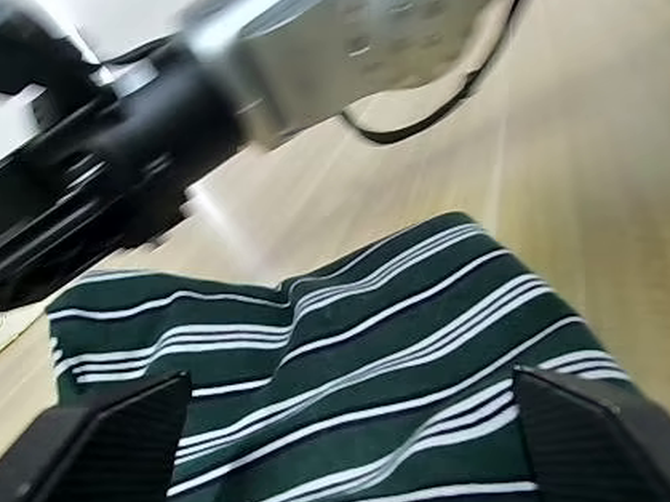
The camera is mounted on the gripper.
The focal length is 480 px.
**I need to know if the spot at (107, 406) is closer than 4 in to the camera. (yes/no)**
yes

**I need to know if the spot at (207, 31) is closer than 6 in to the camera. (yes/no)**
no

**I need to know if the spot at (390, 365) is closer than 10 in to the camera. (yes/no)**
yes

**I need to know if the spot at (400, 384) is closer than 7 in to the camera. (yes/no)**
yes

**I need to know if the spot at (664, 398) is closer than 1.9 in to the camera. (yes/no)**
no

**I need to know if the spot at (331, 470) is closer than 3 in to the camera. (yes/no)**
no

